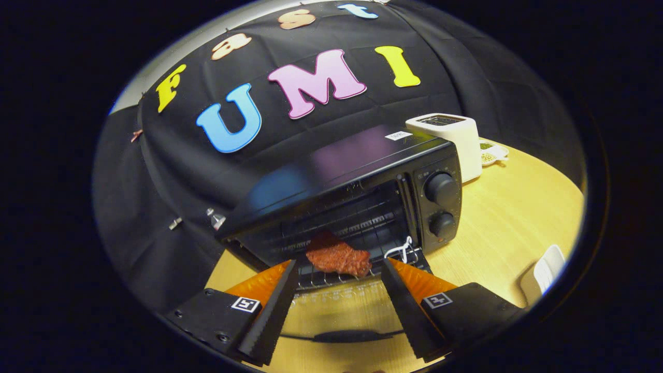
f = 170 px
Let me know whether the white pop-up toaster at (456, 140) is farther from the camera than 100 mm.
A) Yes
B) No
A
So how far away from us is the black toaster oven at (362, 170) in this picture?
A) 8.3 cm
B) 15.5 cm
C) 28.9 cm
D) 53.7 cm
B
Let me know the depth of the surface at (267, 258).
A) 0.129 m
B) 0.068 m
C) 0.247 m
C
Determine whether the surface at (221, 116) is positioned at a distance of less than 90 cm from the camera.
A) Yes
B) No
A
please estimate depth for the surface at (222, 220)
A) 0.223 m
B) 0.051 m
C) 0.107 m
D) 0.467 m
D
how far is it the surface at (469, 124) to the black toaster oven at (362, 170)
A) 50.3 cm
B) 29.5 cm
B
